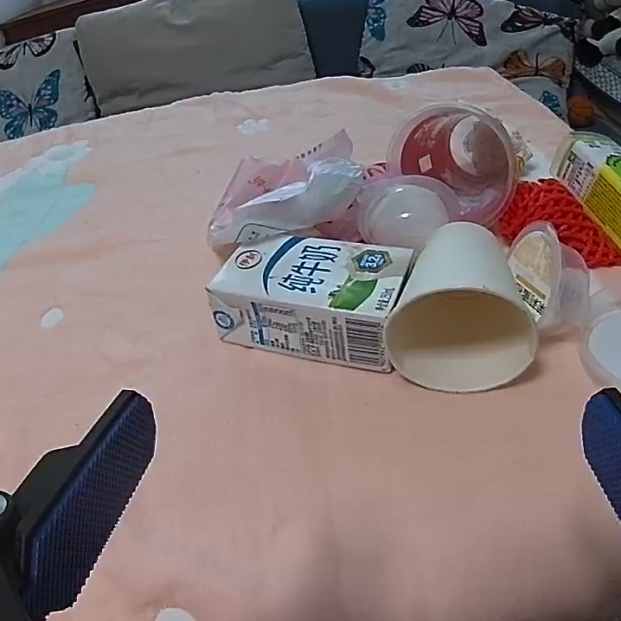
Operator: If you measured from the camera, would the milk carton at pixel column 310, row 302 or the yellow juice carton at pixel column 617, row 194 be closer?
Robot: the milk carton
Operator: checking depth order, the red plastic cup at pixel column 457, row 159 or the paper cup at pixel column 465, row 323 nearer the camera?
Robot: the paper cup
Operator: For my lab report, what is the width of the milk carton at pixel column 310, row 302? (in centimetres)
Robot: 7.2 centimetres
